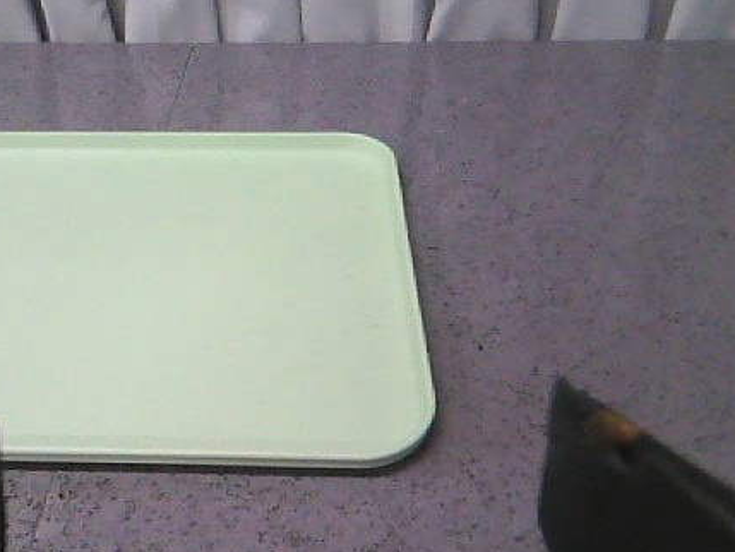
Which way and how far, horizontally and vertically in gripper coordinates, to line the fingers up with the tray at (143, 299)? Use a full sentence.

To center the tray at (143, 299) on the tool axis, the gripper moves 6.0 cm left and 11.2 cm down.

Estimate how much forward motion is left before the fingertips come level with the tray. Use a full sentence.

Depth-wise, along the approach, the tray lies in front of the fingers by 29.8 cm.

